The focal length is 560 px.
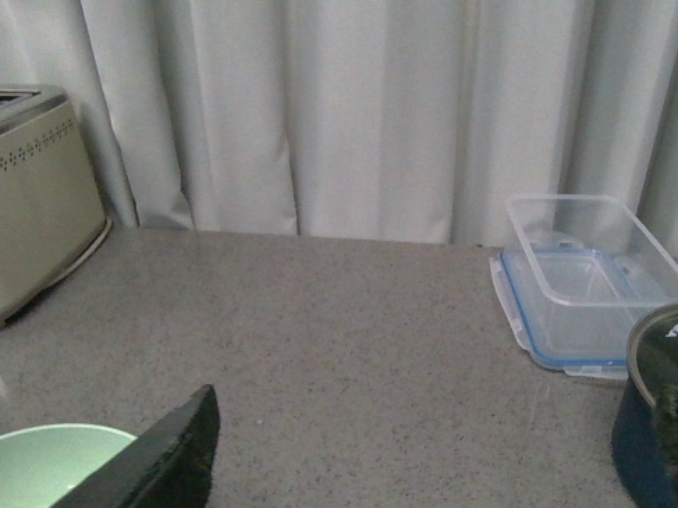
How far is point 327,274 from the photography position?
62.2 centimetres

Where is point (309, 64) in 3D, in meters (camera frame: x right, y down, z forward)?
(-0.030, -0.201, 0.598)

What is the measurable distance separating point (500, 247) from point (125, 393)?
1.416ft

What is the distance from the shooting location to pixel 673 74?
0.55 m

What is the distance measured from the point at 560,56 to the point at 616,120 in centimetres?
10.1

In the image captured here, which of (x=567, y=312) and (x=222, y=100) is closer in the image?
(x=567, y=312)

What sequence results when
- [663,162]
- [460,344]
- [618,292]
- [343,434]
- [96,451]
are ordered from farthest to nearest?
[663,162]
[618,292]
[460,344]
[343,434]
[96,451]

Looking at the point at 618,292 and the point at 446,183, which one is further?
the point at 446,183

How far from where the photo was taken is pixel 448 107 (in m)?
0.59

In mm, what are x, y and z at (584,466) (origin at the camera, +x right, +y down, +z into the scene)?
(174, 151, 375)

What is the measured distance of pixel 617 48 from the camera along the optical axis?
55.2 cm

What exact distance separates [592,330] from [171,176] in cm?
50.8

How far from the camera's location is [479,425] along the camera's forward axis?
0.41 m

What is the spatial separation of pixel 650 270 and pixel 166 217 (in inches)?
22.02

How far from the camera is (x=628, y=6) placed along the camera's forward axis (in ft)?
1.74

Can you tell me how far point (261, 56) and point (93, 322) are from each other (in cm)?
32.2

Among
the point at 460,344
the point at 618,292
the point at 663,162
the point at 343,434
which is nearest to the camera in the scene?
the point at 343,434

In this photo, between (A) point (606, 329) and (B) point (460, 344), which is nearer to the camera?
(A) point (606, 329)

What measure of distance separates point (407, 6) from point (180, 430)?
54.0 centimetres

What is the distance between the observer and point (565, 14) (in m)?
0.53

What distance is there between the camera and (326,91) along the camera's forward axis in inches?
23.80

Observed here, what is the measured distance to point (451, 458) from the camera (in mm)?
388

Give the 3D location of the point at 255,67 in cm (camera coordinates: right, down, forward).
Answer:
(-8.7, -19.7, 60.1)
